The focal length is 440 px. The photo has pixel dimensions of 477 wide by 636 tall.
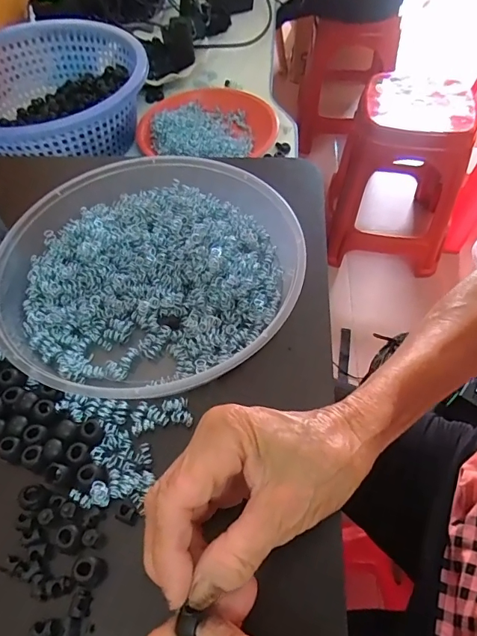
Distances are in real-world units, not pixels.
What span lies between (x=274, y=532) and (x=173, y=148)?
519 mm

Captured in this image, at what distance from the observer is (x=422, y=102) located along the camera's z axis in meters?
1.037

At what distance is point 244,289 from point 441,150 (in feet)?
3.025

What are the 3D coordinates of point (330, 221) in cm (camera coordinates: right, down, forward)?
(27.5, -28.6, 129.8)

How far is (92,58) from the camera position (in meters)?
0.678

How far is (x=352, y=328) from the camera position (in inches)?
48.17

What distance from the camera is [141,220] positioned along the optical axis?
1.246ft

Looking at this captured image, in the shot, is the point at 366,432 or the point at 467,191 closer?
the point at 366,432

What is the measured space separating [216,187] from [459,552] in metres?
0.377

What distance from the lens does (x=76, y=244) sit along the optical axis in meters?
0.367

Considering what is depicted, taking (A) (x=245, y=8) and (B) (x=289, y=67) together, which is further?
(B) (x=289, y=67)

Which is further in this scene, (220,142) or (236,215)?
(220,142)

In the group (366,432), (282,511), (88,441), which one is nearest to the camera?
(282,511)

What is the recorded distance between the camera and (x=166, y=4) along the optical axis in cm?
82.1

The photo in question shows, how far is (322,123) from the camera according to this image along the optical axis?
163.8 cm

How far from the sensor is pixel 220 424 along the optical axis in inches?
8.26

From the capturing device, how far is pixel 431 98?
3.435ft

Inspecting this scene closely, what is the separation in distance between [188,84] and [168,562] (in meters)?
0.741

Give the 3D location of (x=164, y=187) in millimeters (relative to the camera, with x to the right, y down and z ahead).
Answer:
(-69, -122, 408)

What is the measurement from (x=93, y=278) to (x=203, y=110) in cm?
44.2

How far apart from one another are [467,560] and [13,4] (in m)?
1.054

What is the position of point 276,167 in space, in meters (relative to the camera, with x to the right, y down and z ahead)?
(0.037, -0.147, 0.425)

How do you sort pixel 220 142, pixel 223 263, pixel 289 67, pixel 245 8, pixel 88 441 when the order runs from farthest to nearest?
pixel 289 67
pixel 245 8
pixel 220 142
pixel 223 263
pixel 88 441
